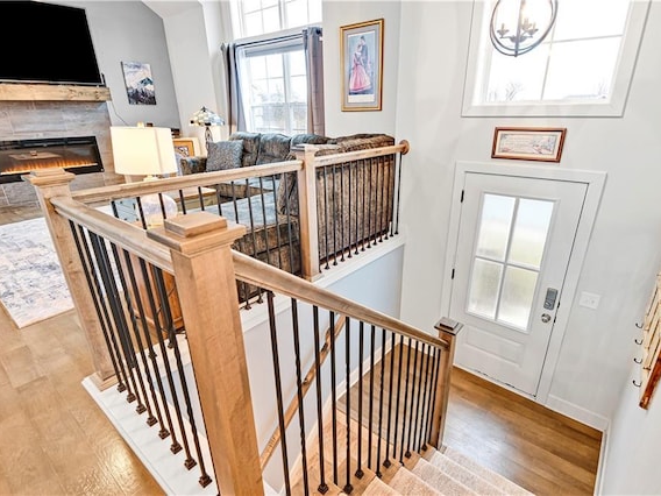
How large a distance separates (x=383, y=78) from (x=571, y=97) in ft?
5.75

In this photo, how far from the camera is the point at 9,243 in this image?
382 cm

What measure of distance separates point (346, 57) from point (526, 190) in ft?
7.77

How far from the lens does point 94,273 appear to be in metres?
1.37

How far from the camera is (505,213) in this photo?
9.08ft

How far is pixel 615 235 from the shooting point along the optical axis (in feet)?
7.54

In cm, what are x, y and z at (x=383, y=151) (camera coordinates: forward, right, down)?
(296, 46, -83)

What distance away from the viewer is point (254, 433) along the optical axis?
897 millimetres

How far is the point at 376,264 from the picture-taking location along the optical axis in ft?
10.7

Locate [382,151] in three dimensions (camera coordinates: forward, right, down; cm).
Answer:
(295, 45, -83)

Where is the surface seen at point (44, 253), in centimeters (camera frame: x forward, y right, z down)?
(349, -277, 5)

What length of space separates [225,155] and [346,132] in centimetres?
167

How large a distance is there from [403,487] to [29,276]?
3.27 meters

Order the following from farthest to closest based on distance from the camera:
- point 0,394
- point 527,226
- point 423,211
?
point 423,211
point 527,226
point 0,394

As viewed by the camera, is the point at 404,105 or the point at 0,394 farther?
the point at 404,105

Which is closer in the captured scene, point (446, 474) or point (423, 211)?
point (446, 474)

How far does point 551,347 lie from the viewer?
2.80 meters

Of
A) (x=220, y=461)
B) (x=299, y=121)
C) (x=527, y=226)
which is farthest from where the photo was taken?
(x=299, y=121)

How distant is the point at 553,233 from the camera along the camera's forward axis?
8.40 ft

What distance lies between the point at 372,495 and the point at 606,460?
6.19ft

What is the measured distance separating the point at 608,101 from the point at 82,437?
11.0 ft

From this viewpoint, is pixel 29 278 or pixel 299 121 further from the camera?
pixel 299 121

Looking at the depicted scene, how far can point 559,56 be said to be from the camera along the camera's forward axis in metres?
2.32
